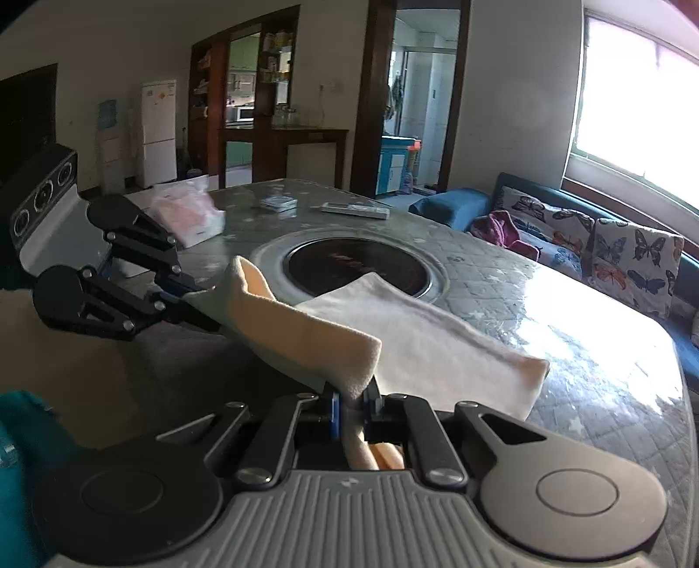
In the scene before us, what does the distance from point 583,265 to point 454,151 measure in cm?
115.3

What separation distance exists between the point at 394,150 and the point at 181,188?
3.073 m

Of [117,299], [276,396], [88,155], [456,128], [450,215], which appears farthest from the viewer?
[88,155]

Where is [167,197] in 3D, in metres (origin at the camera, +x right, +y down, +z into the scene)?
(-0.346, -0.200, 0.527)

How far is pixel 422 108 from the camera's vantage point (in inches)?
146.89

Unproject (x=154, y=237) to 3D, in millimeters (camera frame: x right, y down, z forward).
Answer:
(-159, -53, 228)

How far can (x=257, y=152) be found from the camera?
2966 millimetres

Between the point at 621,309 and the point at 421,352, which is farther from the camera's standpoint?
the point at 621,309

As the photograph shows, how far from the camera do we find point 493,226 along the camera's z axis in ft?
4.906

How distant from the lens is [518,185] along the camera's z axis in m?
1.736

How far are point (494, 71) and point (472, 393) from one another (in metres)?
2.208

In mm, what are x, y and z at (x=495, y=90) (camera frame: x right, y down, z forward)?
(954, -1389, 1636)

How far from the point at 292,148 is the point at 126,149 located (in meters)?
2.719

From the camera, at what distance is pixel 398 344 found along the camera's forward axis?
0.358 meters

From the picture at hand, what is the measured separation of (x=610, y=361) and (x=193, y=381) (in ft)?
1.782

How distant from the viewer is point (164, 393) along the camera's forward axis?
0.268 m

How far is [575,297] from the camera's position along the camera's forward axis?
1.702 ft

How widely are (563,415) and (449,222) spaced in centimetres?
123.9

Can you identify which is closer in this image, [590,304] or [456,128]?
[590,304]

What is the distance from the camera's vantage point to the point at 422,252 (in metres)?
0.605

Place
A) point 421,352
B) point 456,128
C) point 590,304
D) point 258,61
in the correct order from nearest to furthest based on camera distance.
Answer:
1. point 421,352
2. point 590,304
3. point 456,128
4. point 258,61

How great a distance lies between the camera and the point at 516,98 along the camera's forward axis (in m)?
1.580

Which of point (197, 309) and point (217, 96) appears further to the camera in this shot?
point (217, 96)
